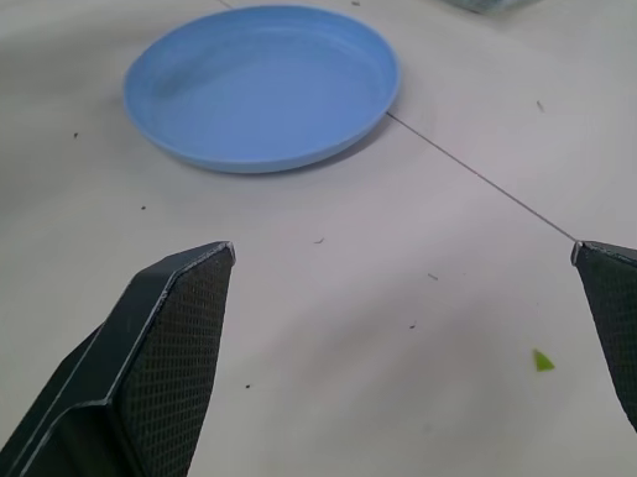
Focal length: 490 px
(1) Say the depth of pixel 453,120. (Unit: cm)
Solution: 37.1 centimetres
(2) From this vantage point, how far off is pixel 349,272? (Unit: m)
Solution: 0.272 metres
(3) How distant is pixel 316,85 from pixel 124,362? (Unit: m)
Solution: 0.361 metres
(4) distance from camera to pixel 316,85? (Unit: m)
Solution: 0.394 metres
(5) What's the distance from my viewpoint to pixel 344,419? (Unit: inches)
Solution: 8.5 inches
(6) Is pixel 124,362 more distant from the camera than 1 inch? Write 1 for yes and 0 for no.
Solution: 1
